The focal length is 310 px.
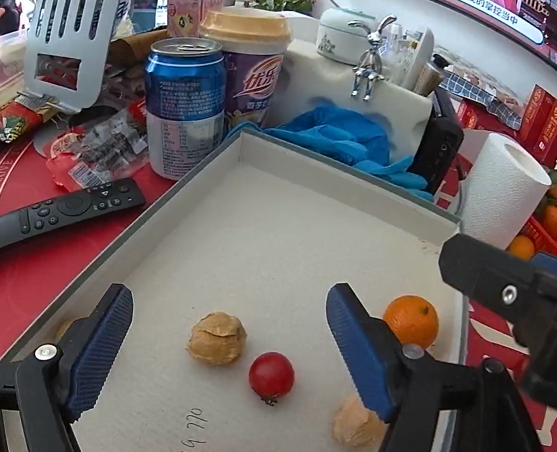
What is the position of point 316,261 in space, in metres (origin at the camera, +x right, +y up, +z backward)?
(0.027, -0.025, -0.217)

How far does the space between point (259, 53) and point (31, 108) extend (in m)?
0.26

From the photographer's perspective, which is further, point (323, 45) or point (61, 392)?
point (323, 45)

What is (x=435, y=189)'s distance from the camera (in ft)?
0.97

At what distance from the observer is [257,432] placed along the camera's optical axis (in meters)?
0.13

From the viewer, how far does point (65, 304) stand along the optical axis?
0.422ft

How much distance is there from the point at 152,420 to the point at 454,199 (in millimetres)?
300

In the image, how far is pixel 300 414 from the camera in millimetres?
143

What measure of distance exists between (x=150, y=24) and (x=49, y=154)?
2157 mm

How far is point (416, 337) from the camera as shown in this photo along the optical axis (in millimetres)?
158

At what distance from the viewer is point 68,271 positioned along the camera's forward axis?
0.561 ft

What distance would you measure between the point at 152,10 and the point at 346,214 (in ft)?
7.35

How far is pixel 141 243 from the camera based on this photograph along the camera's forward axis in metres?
0.18

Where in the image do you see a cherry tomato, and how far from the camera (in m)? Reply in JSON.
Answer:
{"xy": [271, 374], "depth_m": 0.137}

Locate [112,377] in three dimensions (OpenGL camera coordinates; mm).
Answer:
(-83, -82, -133)

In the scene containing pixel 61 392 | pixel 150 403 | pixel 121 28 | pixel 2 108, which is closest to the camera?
pixel 61 392

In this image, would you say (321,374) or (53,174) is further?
(53,174)

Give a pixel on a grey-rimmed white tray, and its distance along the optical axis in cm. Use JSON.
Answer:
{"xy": [181, 186], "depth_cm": 20.1}

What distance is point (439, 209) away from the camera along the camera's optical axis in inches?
9.20

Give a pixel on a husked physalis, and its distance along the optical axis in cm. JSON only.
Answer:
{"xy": [217, 338], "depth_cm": 14.2}
